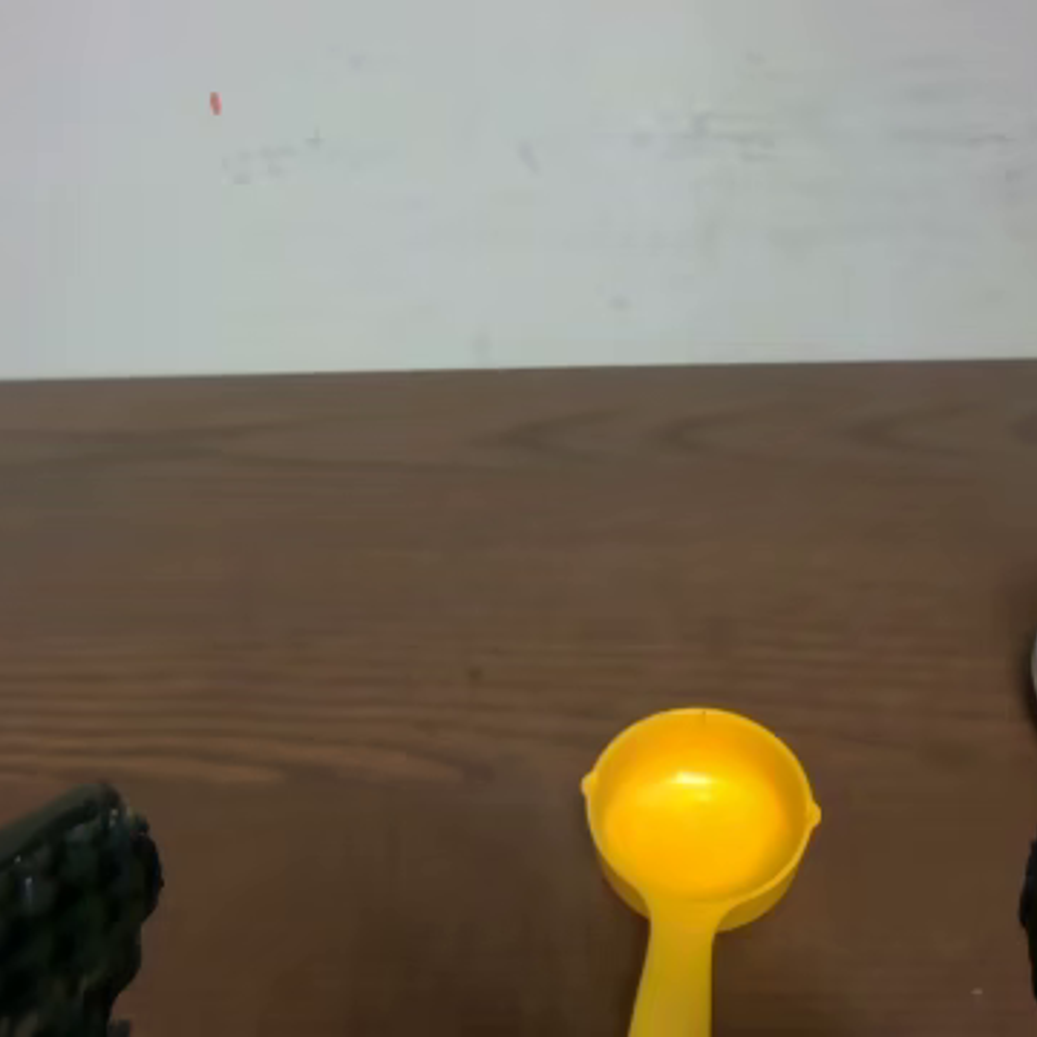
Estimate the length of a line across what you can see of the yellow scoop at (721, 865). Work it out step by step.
True size: about 5.3 cm
Edges: (616, 886), (802, 850)
Size in the image = sqrt((802 - 616)^2 + (886 - 850)^2) = 189 px
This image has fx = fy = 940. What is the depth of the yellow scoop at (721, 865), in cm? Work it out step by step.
Depth = focal length * true size / size in the image = 940 * 5.3 / 189 = 26.4 cm
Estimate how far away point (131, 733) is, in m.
0.338
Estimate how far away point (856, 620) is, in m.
0.390
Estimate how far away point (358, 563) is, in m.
0.430
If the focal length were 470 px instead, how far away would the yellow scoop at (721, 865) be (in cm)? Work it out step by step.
Depth = focal length * true size / size in the image = 470 * 5.3 / 189 = 13.2 cm
